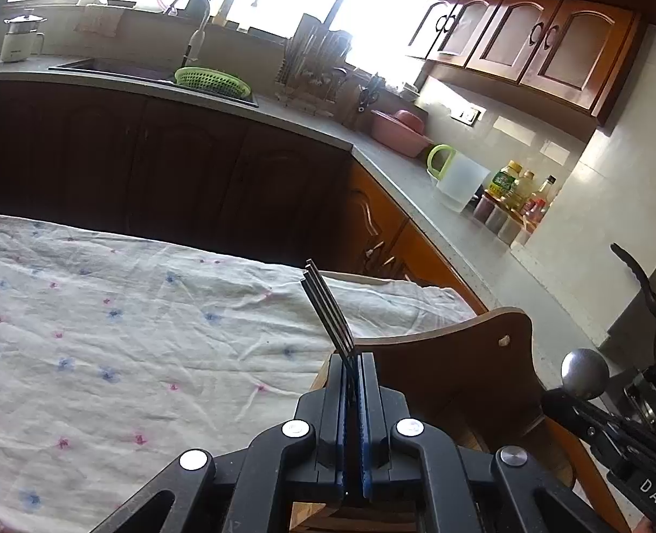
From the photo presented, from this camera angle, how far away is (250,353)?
0.952ft

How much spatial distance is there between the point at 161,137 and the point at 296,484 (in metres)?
1.162

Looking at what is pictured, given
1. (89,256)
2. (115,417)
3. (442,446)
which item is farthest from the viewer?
(89,256)

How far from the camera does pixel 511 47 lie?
103.2 centimetres

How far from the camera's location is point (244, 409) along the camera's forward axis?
0.241 meters

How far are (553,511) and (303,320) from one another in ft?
1.029

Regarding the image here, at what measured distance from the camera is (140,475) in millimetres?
162

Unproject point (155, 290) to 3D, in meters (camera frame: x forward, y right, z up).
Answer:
(0.300, -0.167, -0.023)

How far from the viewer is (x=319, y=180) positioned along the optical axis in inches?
48.68

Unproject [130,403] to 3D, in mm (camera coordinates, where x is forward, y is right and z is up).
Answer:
(200, -143, -96)

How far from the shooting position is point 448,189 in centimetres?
107.4

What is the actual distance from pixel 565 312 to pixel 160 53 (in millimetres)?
1775

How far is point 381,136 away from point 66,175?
138.3cm

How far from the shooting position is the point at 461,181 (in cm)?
104.3

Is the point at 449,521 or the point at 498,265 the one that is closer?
the point at 449,521

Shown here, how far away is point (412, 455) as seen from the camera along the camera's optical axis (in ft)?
0.239

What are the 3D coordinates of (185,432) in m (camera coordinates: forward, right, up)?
(0.204, -0.101, -0.115)

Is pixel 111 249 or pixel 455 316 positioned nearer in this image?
pixel 111 249

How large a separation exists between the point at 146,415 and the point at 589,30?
1.412m

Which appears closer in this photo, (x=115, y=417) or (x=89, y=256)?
(x=115, y=417)

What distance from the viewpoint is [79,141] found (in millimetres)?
866

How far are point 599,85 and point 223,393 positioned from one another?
45.49 inches

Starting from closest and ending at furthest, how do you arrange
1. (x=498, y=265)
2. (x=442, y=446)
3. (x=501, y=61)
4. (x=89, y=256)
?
(x=442, y=446) < (x=89, y=256) < (x=498, y=265) < (x=501, y=61)
